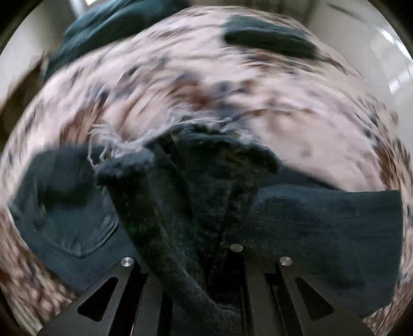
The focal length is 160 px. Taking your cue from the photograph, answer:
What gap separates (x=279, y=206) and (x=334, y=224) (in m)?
0.06

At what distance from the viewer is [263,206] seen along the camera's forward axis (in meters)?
0.12

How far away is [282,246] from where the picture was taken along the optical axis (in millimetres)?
99

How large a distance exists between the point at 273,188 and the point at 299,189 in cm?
2.8

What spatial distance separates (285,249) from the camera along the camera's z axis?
98 mm

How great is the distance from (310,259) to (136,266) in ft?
0.40

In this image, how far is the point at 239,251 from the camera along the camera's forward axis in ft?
0.26

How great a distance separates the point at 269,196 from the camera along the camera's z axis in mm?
119

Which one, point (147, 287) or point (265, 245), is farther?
point (265, 245)

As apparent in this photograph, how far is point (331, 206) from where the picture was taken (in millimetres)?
115

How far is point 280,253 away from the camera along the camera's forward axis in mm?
97

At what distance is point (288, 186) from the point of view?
12.6 centimetres

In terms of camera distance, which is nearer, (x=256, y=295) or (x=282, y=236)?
(x=256, y=295)

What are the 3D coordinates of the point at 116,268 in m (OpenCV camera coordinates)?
(-0.048, 0.049, 0.064)

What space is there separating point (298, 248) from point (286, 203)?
0.04m

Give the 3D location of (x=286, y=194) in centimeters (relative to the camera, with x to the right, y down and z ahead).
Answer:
(6.7, 1.5, 12.1)

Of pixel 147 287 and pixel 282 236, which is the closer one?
pixel 147 287
